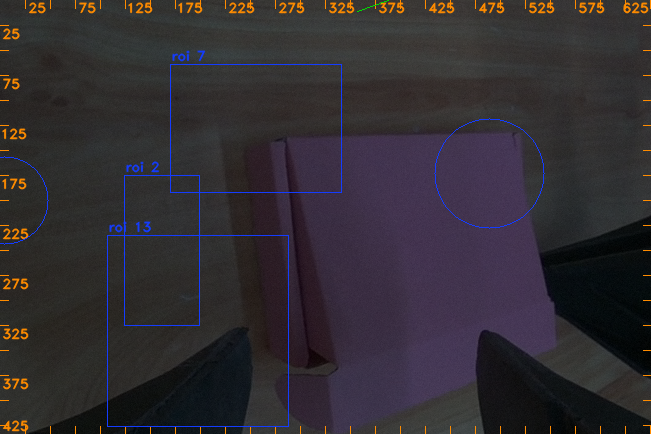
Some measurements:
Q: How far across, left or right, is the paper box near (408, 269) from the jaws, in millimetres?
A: right: 17
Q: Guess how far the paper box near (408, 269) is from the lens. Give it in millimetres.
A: 200
